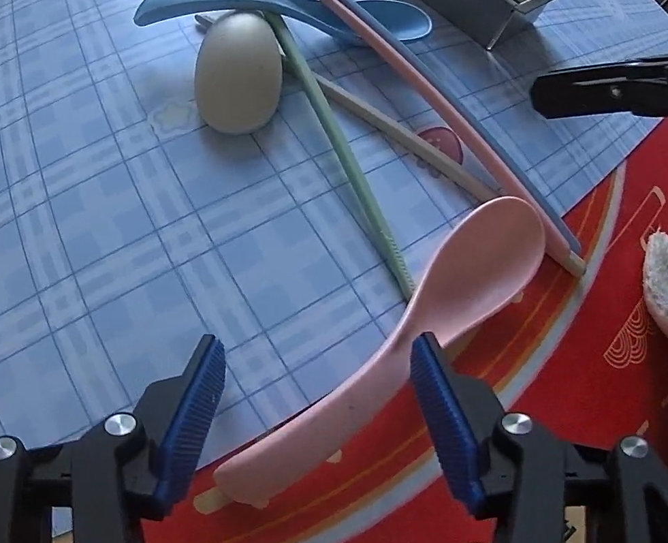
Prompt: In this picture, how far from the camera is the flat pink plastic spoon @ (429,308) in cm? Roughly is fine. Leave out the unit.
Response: 14

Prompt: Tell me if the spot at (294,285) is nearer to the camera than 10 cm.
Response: no

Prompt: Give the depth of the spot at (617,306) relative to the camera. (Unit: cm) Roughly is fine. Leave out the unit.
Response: 18

